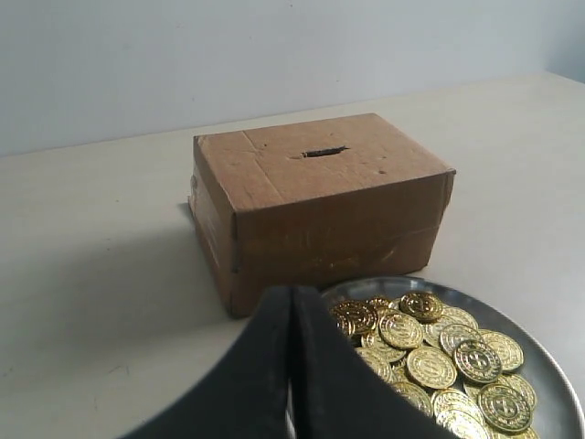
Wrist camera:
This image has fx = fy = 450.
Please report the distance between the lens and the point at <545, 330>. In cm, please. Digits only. 37.0
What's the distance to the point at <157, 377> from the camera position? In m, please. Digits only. 0.320
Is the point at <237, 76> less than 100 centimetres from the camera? Yes
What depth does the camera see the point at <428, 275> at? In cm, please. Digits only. 42.1
